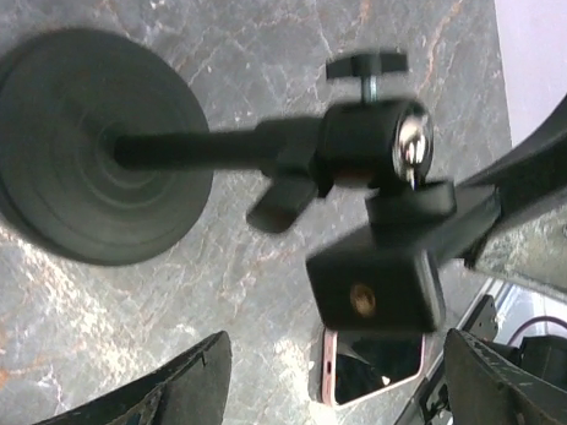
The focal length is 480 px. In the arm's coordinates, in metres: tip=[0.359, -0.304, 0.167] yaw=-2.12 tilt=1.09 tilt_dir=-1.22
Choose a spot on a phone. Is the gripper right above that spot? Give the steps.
Phone: at (366, 366)
Spot straight below the gripper: (110, 293)
Gap right in the picture: about 0.221 m
Gap up in the picture: about -0.091 m
Picture right, in the arm's axes = (cos(yaw), sin(yaw)) = (cos(-2.12), sin(-2.12)) = (-0.522, -0.853)
Picture up, in the arm's axes = (-sin(yaw), cos(yaw)) = (0.853, -0.522)
Move = gap right * picture right + gap up * picture up = 0.221 * (-0.522, -0.853) + (-0.091) * (0.853, -0.522) = (-0.193, -0.141) m
Goal = tip + move = (0.359, -0.304) + (-0.193, -0.141) = (0.166, -0.445) m
Distance to move = sqrt((-0.193)^2 + (-0.141)^2) = 0.239 m
Lined up (within 0.02 m)? 0.239 >= 0.02, so no
